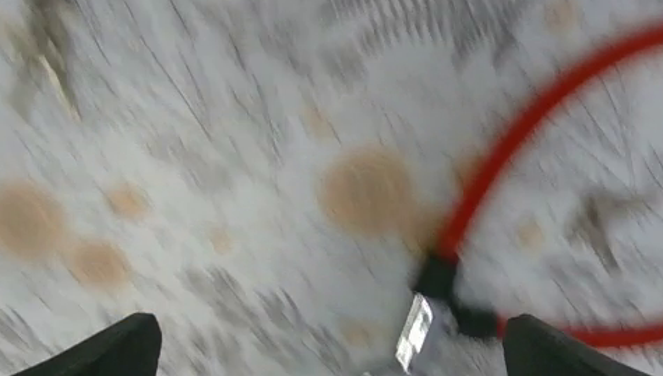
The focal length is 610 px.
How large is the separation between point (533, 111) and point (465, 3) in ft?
0.196

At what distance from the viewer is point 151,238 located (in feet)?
1.000

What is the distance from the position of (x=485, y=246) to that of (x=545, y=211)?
35mm

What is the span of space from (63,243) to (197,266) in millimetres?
68

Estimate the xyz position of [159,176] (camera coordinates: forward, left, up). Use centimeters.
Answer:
(29.7, 8.4, 0.5)

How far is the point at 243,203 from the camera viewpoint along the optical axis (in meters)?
0.302

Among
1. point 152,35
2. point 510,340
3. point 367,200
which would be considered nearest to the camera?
point 510,340

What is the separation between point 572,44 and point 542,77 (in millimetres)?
20

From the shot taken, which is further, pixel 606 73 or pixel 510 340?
pixel 606 73

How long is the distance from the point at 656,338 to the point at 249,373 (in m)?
0.228

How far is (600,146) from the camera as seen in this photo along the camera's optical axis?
30.2 centimetres

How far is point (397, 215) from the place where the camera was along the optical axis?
1.006 ft

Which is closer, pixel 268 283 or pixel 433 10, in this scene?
pixel 433 10

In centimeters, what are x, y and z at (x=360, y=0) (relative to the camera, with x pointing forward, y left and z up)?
(28.0, -1.3, 8.3)

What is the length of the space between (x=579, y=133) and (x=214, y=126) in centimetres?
17.8

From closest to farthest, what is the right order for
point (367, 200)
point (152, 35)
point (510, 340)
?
point (510, 340) → point (152, 35) → point (367, 200)

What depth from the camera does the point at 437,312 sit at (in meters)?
0.302

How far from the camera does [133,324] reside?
130mm

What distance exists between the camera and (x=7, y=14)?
0.903ft

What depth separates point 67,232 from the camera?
302mm

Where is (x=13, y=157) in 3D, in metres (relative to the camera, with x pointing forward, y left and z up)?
(0.292, 0.153, 0.014)

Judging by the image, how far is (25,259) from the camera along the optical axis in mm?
305

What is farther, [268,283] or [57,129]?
[268,283]
